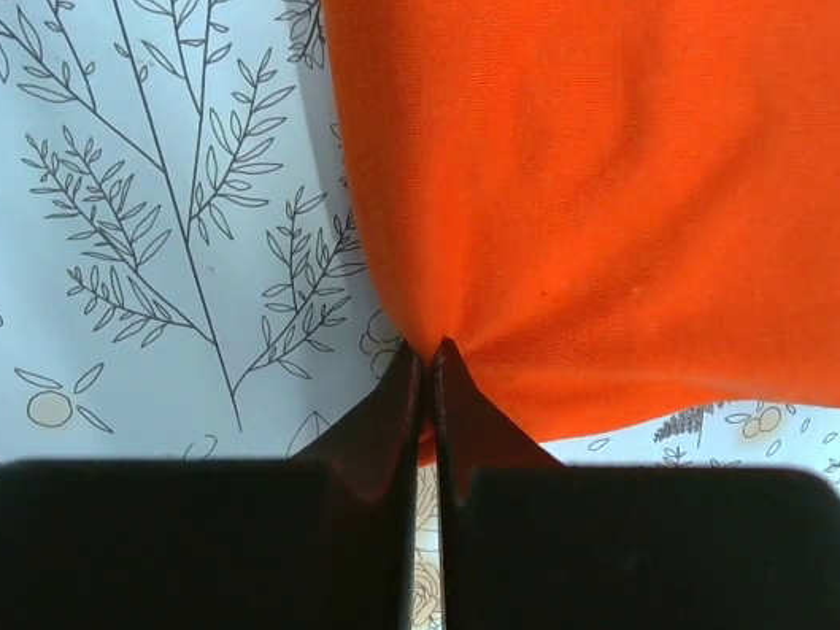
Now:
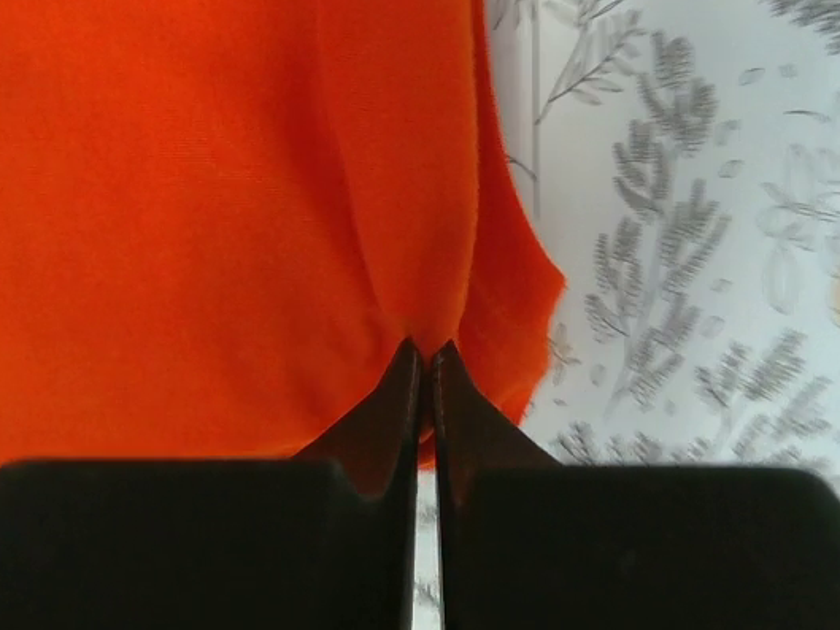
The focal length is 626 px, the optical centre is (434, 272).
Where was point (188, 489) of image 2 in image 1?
on the gripper
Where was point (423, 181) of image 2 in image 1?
out of view
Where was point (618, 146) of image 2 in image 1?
out of view
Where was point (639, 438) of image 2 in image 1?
out of view
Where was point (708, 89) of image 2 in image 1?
out of view
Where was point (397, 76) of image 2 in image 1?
out of view
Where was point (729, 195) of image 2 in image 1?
out of view
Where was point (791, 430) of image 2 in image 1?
out of view
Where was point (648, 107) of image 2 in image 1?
out of view
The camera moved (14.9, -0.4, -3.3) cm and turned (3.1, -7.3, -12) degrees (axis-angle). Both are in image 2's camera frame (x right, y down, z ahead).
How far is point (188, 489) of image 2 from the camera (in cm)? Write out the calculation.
Same point in image 1: it moves with the camera, so can't triangulate
Depth ≈ 3.3 cm
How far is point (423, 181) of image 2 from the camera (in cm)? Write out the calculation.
Same point in image 1: out of view, so can't triangulate
Depth ≈ 14.1 cm
